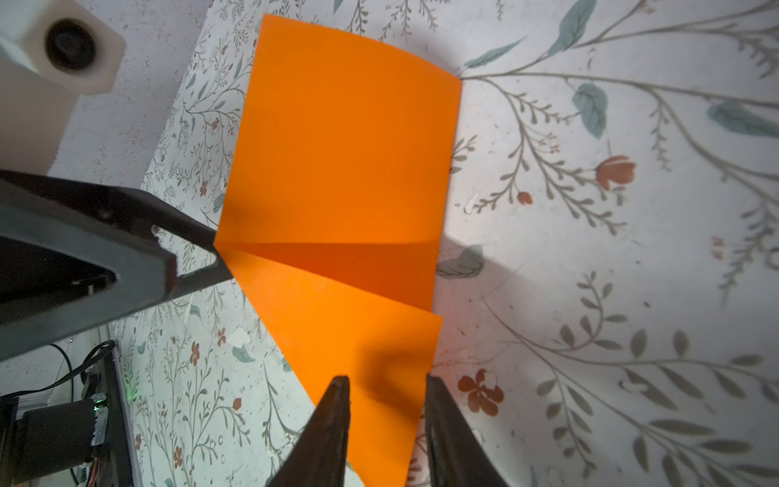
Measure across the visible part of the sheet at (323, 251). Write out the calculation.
Real size: about 9.8 cm
Endpoints: (218, 229), (434, 275)
Size in the image = sqrt((434 - 218)^2 + (275 - 229)^2) = 221 px
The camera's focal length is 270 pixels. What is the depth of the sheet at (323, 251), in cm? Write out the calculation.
Distance = focal length * real size / size in the image = 270 * 9.8 / 221 = 12.0 cm
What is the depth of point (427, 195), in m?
0.132
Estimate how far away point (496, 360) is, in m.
0.110
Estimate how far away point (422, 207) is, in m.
0.131
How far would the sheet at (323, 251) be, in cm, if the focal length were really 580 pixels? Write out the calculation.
Distance = focal length * real size / size in the image = 580 * 9.8 / 221 = 25.7 cm
